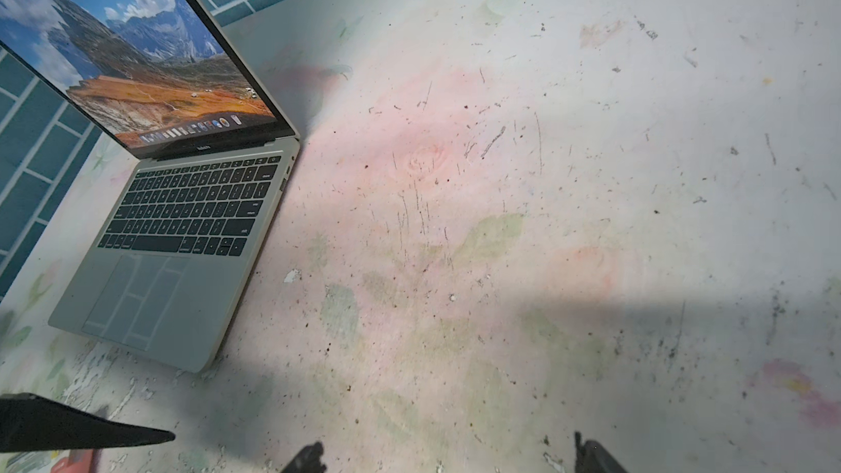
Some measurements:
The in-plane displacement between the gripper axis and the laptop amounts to 0.286 m left and 0.131 m up.
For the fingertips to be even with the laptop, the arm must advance 0.273 m.
